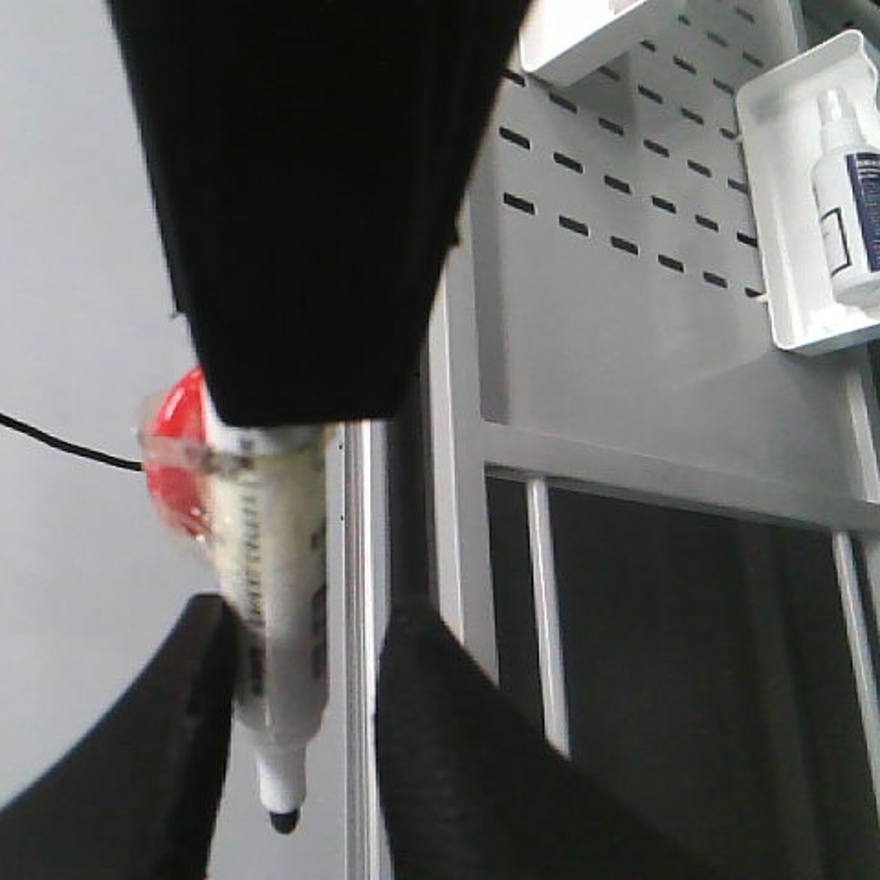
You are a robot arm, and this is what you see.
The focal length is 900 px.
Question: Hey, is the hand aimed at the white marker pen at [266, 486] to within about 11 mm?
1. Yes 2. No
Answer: 2. No

